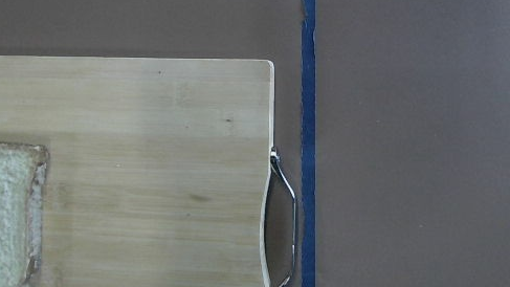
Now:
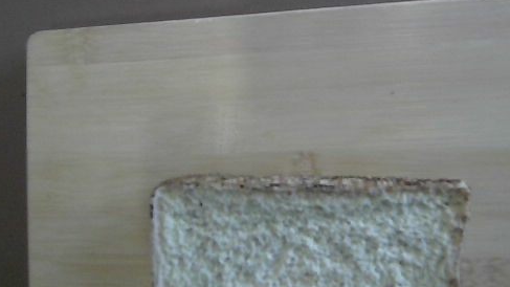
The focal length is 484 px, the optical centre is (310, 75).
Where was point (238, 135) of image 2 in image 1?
out of view
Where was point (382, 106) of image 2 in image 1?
[18, 108]
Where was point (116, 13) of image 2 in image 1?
out of view
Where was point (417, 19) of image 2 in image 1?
[38, 65]
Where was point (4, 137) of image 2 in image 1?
out of view
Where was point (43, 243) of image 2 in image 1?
out of view
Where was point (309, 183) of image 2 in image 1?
out of view
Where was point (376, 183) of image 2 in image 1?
out of view
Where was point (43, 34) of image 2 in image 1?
out of view
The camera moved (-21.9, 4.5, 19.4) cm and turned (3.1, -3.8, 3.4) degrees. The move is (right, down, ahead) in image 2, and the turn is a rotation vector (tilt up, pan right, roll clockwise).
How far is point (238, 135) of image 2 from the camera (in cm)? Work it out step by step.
In image 1: out of view, so can't triangulate
Depth ≈ 18.7 cm
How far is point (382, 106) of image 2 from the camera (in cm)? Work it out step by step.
In image 1: (18, 108)
Lens distortion: small
Corrected for the turn = (18, 108) rotated by (-3.1, 3.8, -3.4) degrees = (62, 149)
Shift in x = 62 - 382 = -320 px
Pixels from centre = 62 - 310 = -248 px
Depth = (focal length * move right - pixels from centre * move ahead) / shift = (484 * (-21.9) - (-248) * 19.4) / (-320) = (-10599.6 - (-4811.2)) / (-320) = -5788.4 / (-320) = 18.1 cm
